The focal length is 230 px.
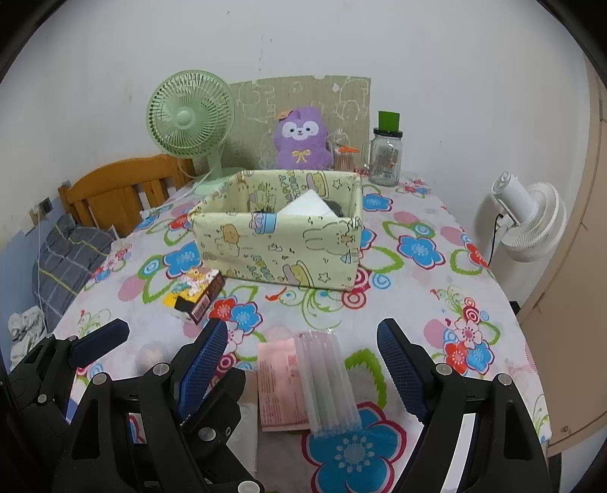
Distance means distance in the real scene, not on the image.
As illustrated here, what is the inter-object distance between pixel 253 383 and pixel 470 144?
0.815 meters

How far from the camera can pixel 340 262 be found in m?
0.244

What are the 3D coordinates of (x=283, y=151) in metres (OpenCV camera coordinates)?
(-0.046, -0.266, 0.532)

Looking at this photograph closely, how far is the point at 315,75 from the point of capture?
1.589ft

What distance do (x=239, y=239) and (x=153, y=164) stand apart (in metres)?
0.667

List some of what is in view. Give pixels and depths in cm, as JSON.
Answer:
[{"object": "pale yellow cartoon-print fabric box", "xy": [281, 243], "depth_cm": 24.0}, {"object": "small colourful carton", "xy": [197, 292], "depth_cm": 25.3}, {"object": "purple plush", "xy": [302, 138], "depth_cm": 51.1}, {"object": "white packet", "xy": [307, 205], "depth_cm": 30.1}, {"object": "pink packet", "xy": [281, 383], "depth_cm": 18.2}]

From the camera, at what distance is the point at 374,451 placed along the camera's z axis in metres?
0.134

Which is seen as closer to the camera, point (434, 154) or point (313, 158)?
point (313, 158)

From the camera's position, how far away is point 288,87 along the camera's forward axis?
0.512 m

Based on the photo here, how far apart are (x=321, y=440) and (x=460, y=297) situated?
23.7 cm

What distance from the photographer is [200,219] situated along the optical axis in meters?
0.238

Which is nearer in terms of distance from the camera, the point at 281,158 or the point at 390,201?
the point at 390,201

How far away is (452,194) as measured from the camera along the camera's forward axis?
0.638m

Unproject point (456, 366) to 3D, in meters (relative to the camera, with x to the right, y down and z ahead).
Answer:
(0.158, 0.109, 0.182)

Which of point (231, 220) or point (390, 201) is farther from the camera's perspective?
point (390, 201)

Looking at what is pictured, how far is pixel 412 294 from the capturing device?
263 mm

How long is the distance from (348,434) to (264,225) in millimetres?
208

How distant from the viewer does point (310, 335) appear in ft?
0.726
